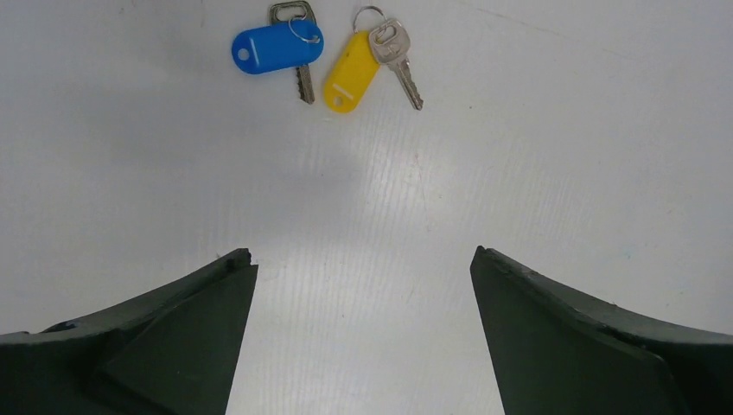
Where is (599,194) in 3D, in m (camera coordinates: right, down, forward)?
(0.179, -0.013, 0.293)

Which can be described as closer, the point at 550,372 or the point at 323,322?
the point at 550,372

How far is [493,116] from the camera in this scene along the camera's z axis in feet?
0.84

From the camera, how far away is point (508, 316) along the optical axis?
11.2cm

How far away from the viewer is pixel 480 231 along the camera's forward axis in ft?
0.90

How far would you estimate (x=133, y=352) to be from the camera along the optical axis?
7.1 cm

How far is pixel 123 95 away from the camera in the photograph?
0.655 feet

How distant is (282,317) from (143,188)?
4.61 inches

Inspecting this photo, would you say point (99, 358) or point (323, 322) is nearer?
point (99, 358)

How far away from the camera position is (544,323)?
3.52 inches

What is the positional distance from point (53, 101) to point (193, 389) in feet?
0.61

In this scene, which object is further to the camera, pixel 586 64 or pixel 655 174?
pixel 655 174

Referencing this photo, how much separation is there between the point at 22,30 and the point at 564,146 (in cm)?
32.9

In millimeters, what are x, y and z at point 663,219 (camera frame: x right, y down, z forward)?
(250, 7, 318)

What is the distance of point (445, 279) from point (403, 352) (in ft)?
0.21

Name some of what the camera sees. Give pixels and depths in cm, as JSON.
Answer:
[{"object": "blue tag", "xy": [277, 47], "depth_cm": 20.1}, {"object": "yellow tag", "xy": [353, 71], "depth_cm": 22.2}]

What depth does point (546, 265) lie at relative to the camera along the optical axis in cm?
29.7

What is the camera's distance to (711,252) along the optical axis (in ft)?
1.12
